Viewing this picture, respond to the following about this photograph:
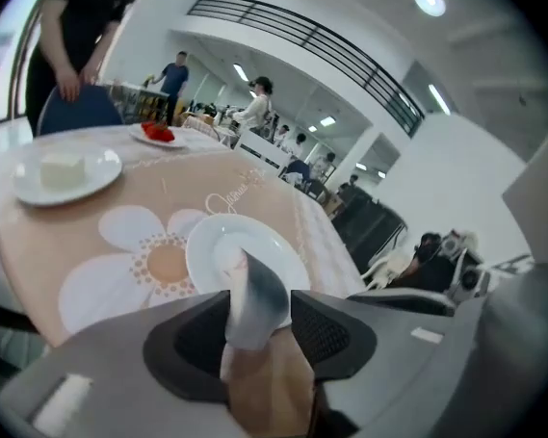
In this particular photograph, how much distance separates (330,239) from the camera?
0.38 m

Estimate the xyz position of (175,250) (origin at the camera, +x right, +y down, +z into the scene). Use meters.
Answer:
(-0.090, 0.030, 0.116)

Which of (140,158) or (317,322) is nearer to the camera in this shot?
(317,322)

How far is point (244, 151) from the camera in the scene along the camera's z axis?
35.23 inches

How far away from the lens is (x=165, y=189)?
16.7 cm

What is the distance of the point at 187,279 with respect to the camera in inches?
4.08

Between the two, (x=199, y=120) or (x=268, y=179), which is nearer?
(x=268, y=179)

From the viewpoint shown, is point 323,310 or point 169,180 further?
point 169,180

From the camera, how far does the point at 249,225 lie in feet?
0.66

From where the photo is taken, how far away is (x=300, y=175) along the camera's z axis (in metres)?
2.50

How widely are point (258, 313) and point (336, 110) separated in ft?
13.05

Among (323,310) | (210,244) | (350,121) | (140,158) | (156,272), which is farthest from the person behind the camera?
(350,121)

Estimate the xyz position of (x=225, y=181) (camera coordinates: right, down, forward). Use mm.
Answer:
(-101, -80, 293)

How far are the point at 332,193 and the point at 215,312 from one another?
2910mm

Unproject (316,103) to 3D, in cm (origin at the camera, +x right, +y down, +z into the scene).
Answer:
(107.9, -284.0, 300.0)

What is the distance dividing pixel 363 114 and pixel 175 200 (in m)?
3.48

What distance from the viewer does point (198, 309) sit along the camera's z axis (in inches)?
2.36

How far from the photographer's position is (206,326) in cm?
5.9

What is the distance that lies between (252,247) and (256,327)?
0.337ft

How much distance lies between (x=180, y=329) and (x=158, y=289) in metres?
0.06

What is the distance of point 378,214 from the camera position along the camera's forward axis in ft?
5.68

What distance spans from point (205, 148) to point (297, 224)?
353 mm

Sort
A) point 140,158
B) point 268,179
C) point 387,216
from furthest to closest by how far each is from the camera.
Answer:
1. point 387,216
2. point 268,179
3. point 140,158
